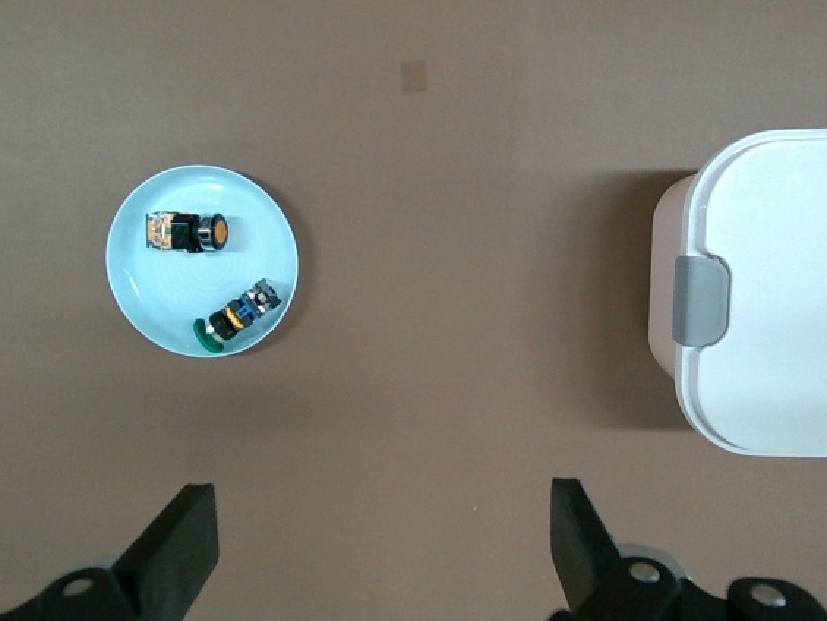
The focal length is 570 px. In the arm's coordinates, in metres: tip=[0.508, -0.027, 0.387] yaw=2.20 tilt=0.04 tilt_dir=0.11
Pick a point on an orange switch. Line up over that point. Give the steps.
Orange switch: at (192, 232)
Spot straight below the gripper: (422, 289)
Offset right in the image: about -0.210 m
Offset up in the image: about 0.061 m
Image right, in the arm's axes = (cos(yaw), sin(yaw)) = (cos(2.20), sin(2.20)) = (-0.589, 0.808)
Image up, in the arm's axes = (-sin(yaw), cos(yaw)) = (-0.808, -0.589)
Move = offset right * image right + offset up * image up = -0.210 * (-0.589, 0.808) + 0.061 * (-0.808, -0.589) = (0.074, -0.206) m
Goal = tip + move = (0.508, -0.027) + (0.074, -0.206) = (0.582, -0.233) m
Distance to move = sqrt(0.074^2 + (-0.206)^2) = 0.219 m
Lined up before the move (within 0.02 m)? 0.219 >= 0.02, so no
